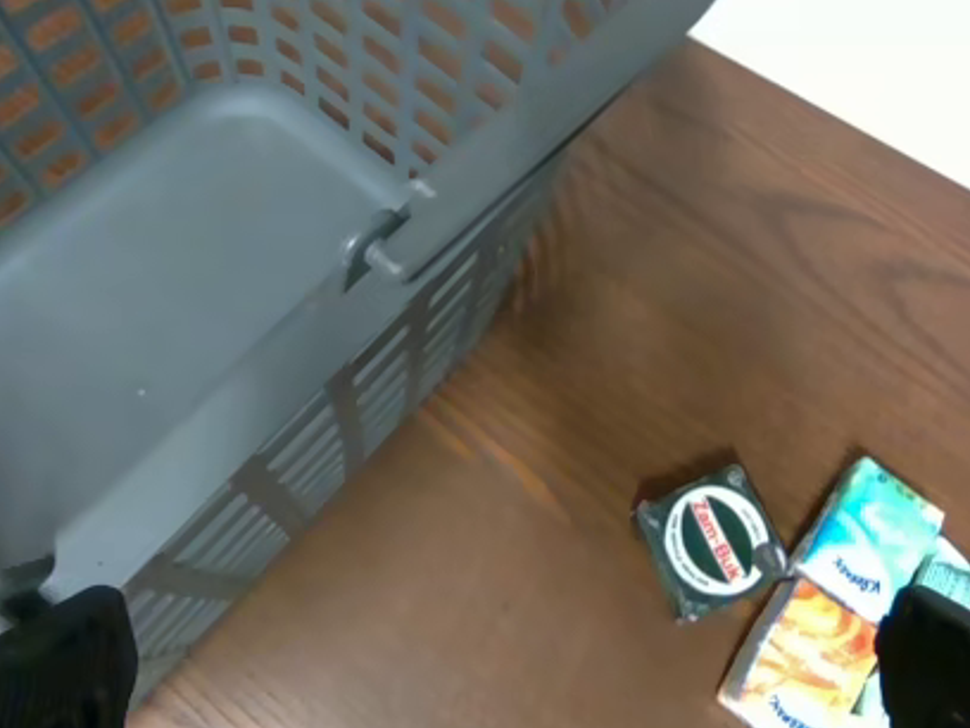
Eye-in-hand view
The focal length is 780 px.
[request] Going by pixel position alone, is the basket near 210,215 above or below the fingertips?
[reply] above
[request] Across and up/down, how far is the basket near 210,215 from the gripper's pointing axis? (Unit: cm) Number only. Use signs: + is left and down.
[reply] (16.8, 4.8)
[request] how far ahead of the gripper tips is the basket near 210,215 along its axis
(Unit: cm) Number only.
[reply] 36.4
